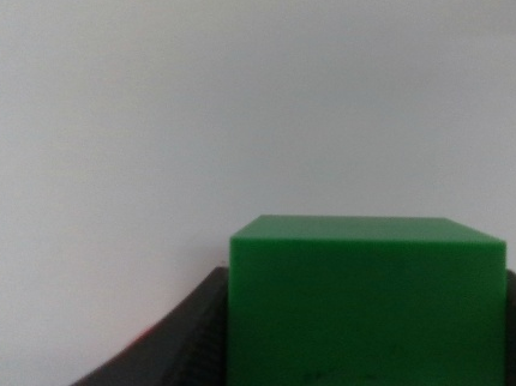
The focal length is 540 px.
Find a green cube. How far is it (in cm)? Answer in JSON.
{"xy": [369, 294], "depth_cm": 10.2}
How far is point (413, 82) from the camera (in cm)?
31.5
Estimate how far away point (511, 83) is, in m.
0.313
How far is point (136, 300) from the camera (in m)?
0.306
